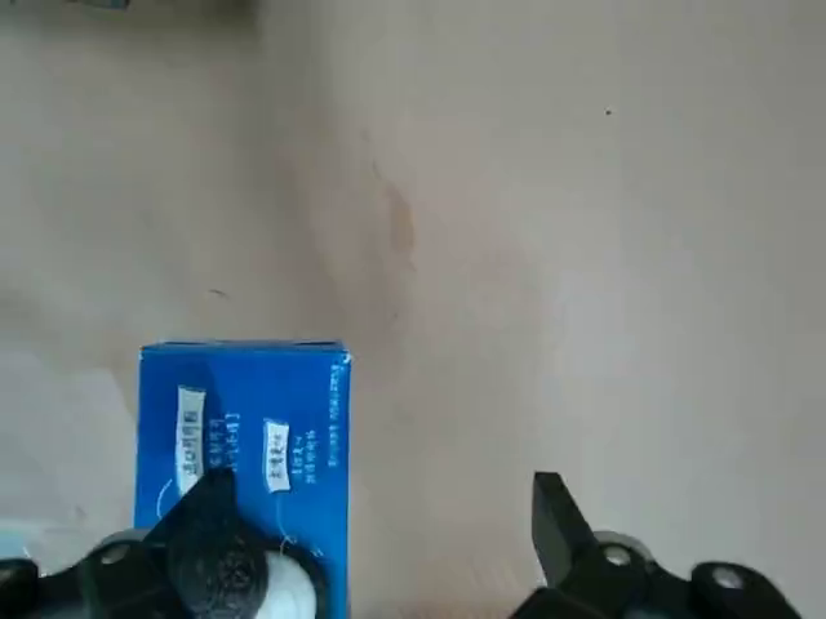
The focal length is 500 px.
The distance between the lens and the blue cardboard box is 17.0 centimetres.
